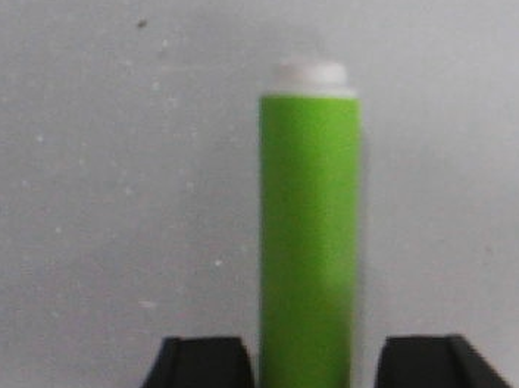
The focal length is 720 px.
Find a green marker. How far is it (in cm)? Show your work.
Location: (310, 260)
Endpoints: (260, 314), (354, 315)
Size in the image = √((354 - 260)² + (315 - 314)²) = 94 px
Actual size ≈ 1.4 cm
Distance from the camera = focal length · actual size / size in the image = 720 · 1.4 / 94 = 10.7 cm
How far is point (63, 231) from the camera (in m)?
0.12
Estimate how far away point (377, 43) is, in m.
0.12
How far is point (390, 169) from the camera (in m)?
0.12
